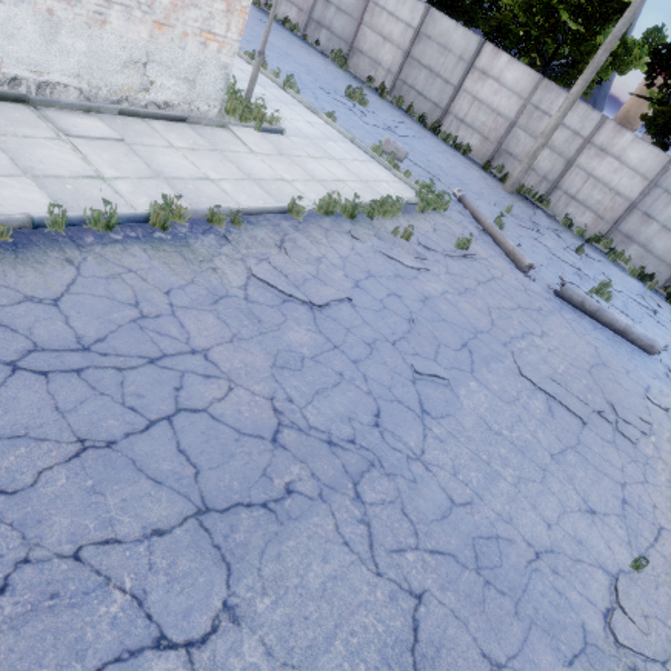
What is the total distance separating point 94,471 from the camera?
12.5 feet

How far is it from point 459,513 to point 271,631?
8.45ft

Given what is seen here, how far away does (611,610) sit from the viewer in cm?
510

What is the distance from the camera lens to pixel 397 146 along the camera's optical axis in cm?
1515

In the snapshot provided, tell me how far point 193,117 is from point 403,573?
9538mm

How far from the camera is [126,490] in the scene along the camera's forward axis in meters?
3.81

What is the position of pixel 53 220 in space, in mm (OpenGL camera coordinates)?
(-3234, 1276, -5821)

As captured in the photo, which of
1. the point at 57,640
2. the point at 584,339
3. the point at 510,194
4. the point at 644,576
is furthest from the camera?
the point at 510,194

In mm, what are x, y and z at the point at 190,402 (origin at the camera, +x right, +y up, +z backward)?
(-1425, -678, -4789)

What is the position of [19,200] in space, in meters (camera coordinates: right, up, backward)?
(-3.70, 1.54, -5.98)

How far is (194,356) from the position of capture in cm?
532

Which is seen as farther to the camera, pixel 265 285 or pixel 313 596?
pixel 265 285

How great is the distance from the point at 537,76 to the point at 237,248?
18.1m

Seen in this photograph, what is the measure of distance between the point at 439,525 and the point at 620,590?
2.33 metres

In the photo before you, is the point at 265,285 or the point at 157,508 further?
the point at 265,285

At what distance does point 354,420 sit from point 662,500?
5355mm

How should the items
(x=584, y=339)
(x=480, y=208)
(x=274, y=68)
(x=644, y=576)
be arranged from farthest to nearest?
1. (x=274, y=68)
2. (x=480, y=208)
3. (x=584, y=339)
4. (x=644, y=576)

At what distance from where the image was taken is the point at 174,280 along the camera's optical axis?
618cm

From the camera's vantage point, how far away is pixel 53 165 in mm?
6965

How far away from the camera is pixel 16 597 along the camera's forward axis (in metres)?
2.95

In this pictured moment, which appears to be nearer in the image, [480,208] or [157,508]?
[157,508]

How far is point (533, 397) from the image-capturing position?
8.03m

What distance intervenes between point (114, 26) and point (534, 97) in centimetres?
1716
